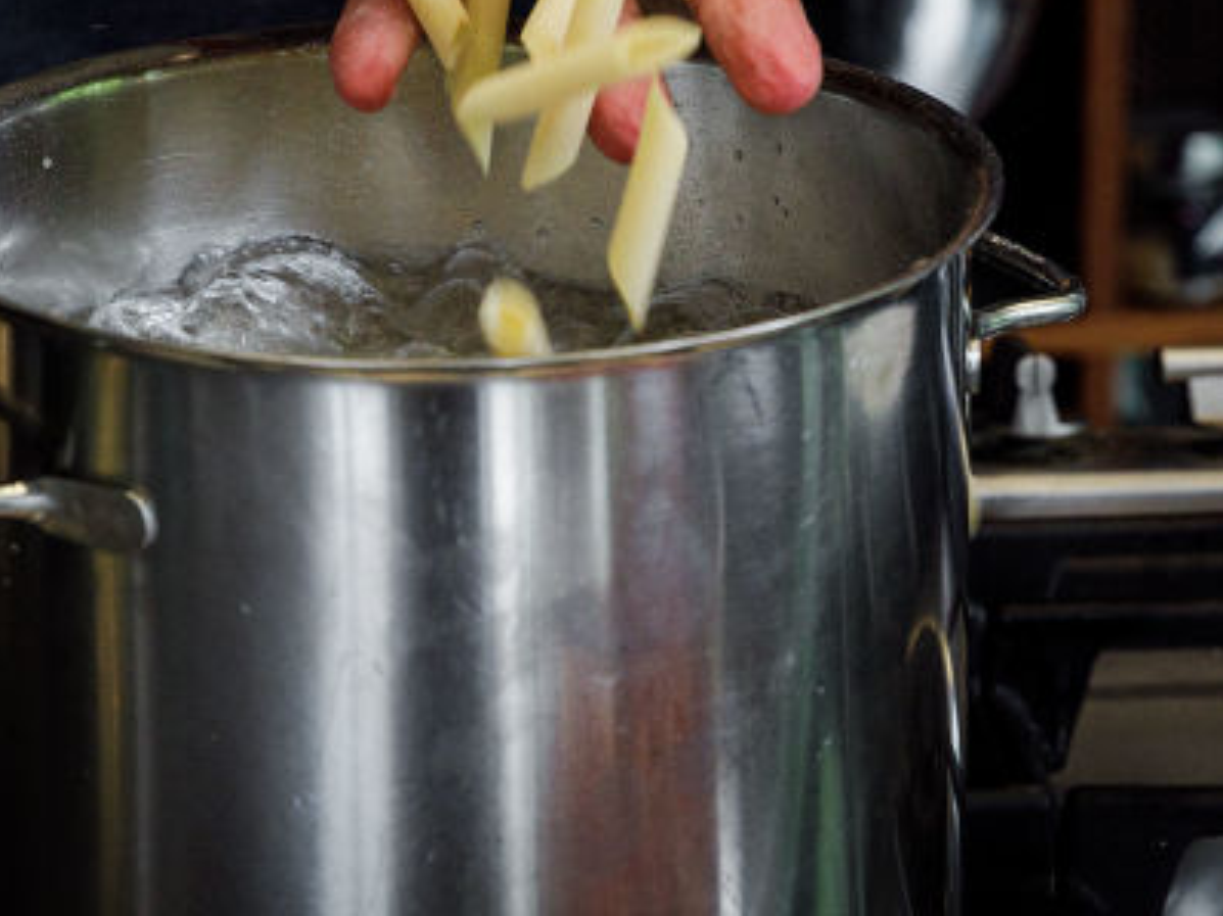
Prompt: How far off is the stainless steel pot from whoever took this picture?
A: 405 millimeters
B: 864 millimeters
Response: B

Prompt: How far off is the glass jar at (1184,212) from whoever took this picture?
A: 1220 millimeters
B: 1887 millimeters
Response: B

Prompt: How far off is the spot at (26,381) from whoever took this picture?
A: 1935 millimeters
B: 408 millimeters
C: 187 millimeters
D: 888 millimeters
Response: D

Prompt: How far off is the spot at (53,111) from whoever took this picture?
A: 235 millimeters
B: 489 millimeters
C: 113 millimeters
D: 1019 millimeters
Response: D

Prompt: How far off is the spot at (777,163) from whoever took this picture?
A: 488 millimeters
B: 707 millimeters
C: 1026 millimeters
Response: C

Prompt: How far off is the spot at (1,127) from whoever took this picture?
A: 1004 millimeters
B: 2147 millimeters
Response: A

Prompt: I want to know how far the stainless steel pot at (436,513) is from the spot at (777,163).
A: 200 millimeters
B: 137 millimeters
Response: A

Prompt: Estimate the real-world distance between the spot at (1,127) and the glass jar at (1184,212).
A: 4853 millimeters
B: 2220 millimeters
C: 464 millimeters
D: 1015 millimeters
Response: D

